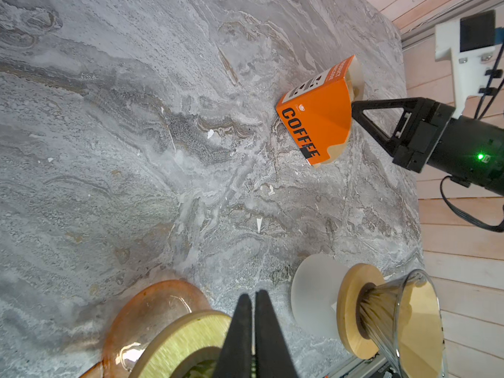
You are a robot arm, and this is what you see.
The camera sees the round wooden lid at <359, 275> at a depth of 0.305 m.
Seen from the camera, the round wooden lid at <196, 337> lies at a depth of 0.174 m.
